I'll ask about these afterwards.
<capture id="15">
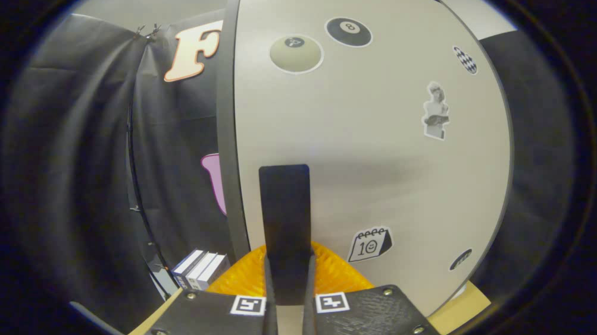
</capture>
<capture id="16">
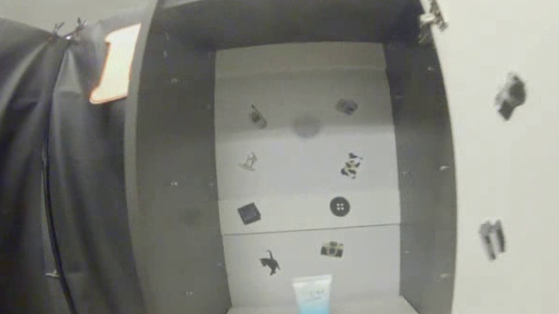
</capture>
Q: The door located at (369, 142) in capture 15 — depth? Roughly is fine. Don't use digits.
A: fourteen centimetres
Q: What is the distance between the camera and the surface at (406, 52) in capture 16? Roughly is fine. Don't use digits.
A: forty-eight centimetres
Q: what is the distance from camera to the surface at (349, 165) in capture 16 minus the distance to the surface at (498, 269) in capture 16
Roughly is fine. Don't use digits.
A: thirty-nine centimetres
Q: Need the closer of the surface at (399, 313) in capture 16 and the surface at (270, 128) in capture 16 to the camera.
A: the surface at (399, 313) in capture 16
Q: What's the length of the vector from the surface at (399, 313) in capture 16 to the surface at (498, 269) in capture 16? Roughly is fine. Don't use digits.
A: twenty-nine centimetres
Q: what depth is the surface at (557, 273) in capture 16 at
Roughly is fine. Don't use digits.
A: thirteen centimetres
